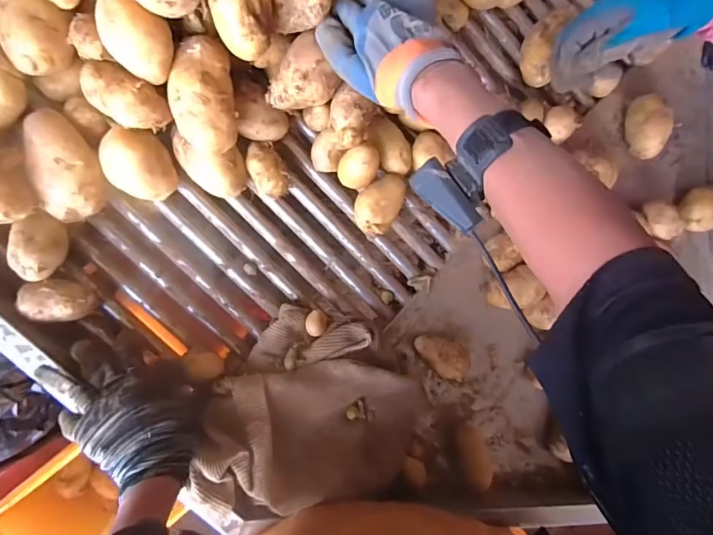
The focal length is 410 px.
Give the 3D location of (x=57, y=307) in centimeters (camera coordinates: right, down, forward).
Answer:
(-30.4, 4.0, 41.9)

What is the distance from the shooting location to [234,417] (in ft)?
1.45

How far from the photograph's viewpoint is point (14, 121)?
1.320 ft

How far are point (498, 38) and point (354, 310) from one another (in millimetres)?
410

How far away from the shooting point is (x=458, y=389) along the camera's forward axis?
1.807 ft

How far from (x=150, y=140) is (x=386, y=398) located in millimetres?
379

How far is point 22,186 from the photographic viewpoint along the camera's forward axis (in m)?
0.40

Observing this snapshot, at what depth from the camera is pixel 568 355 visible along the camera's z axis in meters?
0.26

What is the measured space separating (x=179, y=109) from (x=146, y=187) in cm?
9.5

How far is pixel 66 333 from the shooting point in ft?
1.45

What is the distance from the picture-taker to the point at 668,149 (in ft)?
1.98

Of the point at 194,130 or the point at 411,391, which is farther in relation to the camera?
the point at 411,391

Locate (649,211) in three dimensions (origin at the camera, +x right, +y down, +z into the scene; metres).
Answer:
(0.405, -0.078, 0.571)

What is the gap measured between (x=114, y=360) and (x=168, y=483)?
0.13 metres

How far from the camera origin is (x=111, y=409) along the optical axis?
398 mm

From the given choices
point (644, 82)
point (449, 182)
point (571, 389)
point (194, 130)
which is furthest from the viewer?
point (644, 82)

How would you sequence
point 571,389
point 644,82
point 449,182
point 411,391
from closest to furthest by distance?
point 571,389 → point 449,182 → point 411,391 → point 644,82

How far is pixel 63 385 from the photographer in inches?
15.69

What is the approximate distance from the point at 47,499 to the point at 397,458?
66.6 centimetres

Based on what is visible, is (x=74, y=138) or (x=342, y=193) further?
(x=342, y=193)

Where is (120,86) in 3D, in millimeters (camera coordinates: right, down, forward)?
(-219, -167, 383)

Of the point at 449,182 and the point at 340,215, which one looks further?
the point at 340,215

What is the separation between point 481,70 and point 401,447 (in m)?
0.50
